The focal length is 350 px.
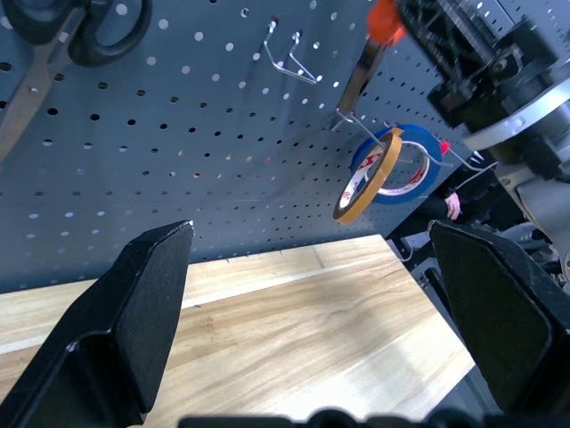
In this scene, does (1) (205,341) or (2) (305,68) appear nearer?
(2) (305,68)

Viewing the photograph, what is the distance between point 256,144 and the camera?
32.4cm

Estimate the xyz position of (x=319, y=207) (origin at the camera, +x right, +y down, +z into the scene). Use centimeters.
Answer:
(4.9, -1.2, 48.0)

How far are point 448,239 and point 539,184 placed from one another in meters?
0.166

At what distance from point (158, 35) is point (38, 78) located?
0.071m

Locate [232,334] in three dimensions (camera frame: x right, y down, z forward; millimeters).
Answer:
(-55, 130, 382)

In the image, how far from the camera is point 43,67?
17.0cm

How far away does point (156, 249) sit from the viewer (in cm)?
8.0

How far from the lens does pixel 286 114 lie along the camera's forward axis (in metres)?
0.316

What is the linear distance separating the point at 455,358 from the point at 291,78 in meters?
0.513

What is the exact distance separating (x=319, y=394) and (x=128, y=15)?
0.384 meters

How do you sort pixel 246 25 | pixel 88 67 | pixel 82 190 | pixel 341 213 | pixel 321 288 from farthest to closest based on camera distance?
pixel 321 288
pixel 341 213
pixel 82 190
pixel 246 25
pixel 88 67

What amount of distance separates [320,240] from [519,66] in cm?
41.3

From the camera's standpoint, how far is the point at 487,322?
0.261 ft

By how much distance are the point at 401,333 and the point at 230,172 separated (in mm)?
374

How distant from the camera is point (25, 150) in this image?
21.6cm

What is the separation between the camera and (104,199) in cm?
27.9

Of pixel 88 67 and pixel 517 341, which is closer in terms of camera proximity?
pixel 517 341

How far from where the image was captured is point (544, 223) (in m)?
0.221

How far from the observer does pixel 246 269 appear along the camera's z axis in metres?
0.455

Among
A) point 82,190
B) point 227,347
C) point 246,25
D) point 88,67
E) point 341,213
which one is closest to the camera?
point 88,67

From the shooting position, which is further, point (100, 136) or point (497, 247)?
point (100, 136)

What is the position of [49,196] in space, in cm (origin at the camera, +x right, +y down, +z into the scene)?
(-16.9, -1.4, 25.1)
